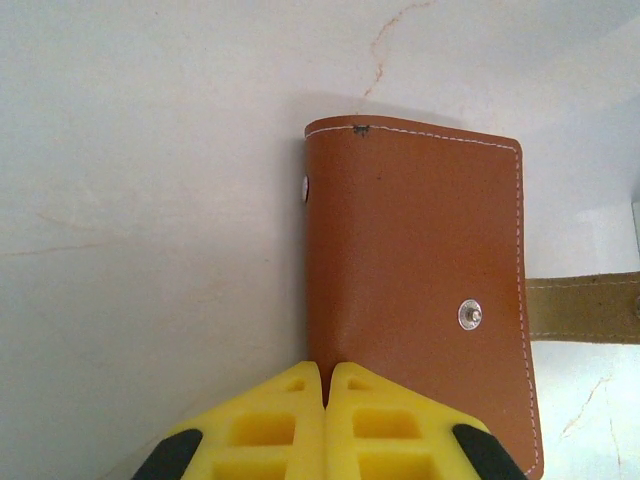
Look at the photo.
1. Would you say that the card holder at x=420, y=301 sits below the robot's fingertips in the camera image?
no
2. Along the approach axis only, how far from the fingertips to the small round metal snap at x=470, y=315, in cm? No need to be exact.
2 cm
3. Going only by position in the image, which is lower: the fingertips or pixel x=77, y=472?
pixel x=77, y=472
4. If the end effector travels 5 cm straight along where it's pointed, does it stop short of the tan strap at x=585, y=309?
no
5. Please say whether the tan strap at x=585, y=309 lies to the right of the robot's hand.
yes
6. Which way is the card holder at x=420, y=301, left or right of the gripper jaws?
right
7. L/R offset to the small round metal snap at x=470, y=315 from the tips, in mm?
40 mm right
